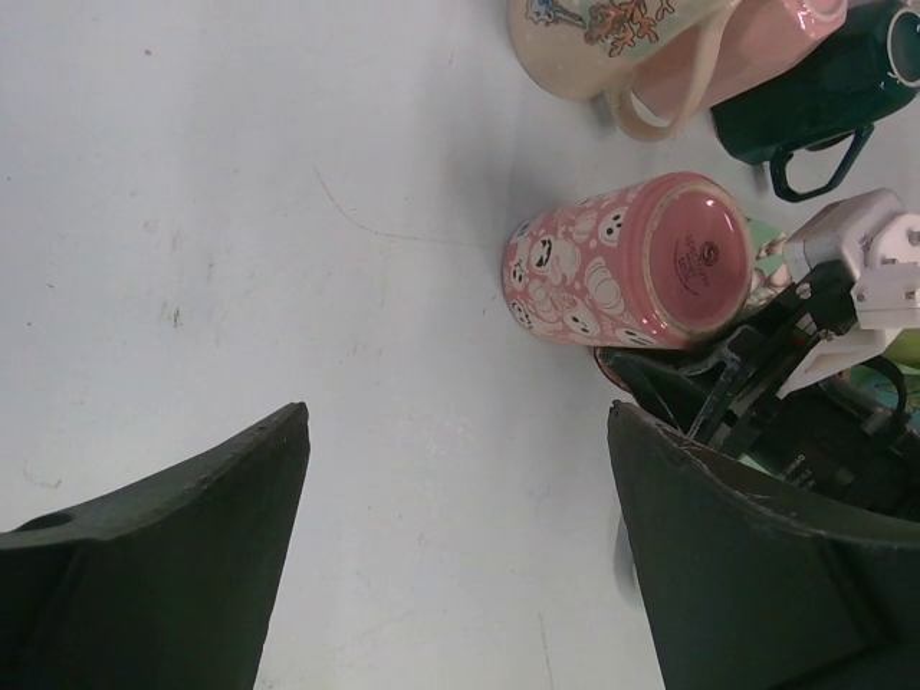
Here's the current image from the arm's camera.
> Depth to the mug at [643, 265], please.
Around 0.254 m.
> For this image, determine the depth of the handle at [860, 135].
About 0.377 m from the camera.
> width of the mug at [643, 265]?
Close to 0.079 m.
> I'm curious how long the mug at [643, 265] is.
About 0.136 m, I think.
